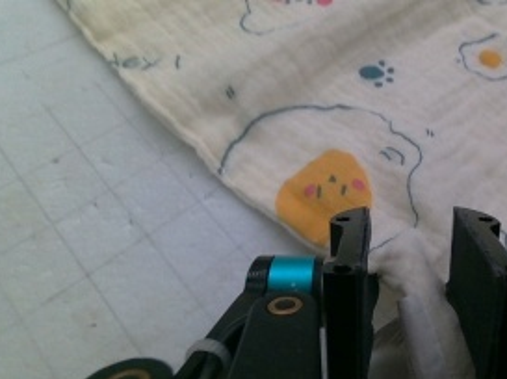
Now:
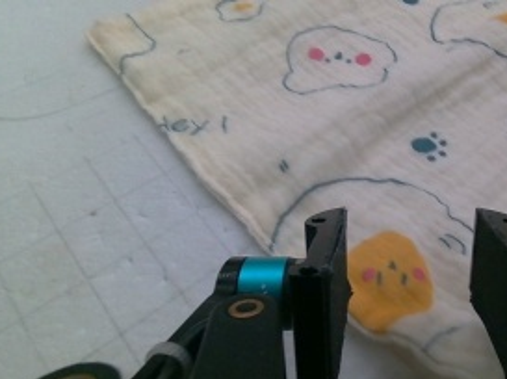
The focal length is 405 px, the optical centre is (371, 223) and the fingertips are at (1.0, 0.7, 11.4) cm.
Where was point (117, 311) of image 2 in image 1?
[83, 253]
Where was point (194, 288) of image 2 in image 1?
[159, 231]
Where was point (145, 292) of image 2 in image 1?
[111, 235]
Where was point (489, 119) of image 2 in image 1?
[436, 47]
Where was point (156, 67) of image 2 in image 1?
[104, 2]
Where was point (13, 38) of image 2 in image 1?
out of view
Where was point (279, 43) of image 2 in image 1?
out of view
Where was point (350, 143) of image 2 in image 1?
[298, 71]
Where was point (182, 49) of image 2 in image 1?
out of view
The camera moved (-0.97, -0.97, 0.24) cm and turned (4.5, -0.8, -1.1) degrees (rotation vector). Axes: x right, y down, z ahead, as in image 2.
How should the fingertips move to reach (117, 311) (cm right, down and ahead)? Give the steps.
Same point in image 1: (83, 253)
Lens distortion: small
With the camera's turn undone = (83, 253) rotated by (-4.5, 0.8, 1.1) degrees = (88, 279)
Parallax in y = 279 - 311 = -32 px
Pixels from centre = 279 - 223 = 56 px
Depth = (focal length * move down - pixels from centre * move ahead) / parallax = (405 * (-0.97) - 56 * 0.24) / (-32) = (-392.85 - 13.44) / (-32) = -406.29 / (-32) = 12.7 cm
Right of the camera = (x - centre x) * depth / focal length = (117 - 371) * 12.7 / 405 = -8.0 cm
Down from the camera = (y - centre y) * depth / focal length = (311 - 223) * 12.7 / 405 = 2.8 cm
From the fingertips = (right, down, depth) - fingertips = (-8.0, 2.8, 12.7) - (1.0, 0.7, 11.4) = (-9.0, 2.1, 1.3) cm
Between the fingers? no
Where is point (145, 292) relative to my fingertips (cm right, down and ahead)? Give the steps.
Same point in image 1: (111, 235)
Lens distortion: small
With the camera's turn undone = (111, 235) rotated by (-4.5, 0.8, 1.1) degrees = (117, 262)
Parallax in y = 262 - 292 = -30 px
Pixels from centre = 262 - 223 = 39 px
Depth = (focal length * move down - pixels from centre * move ahead) / parallax = (405 * (-0.97) - 39 * 0.24) / (-30) = (-392.85 - 9.36) / (-30) = -402.21 / (-30) = 13.4 cm
Right of the camera = (x - centre x) * depth / focal length = (145 - 371) * 13.4 / 405 = -7.5 cm
Down from the camera = (y - centre y) * depth / focal length = (292 - 223) * 13.4 / 405 = 2.3 cm
From the fingertips = (right, down, depth) - fingertips = (-7.5, 2.3, 13.4) - (1.0, 0.7, 11.4) = (-8.5, 1.6, 2.0) cm
Between the fingers? no
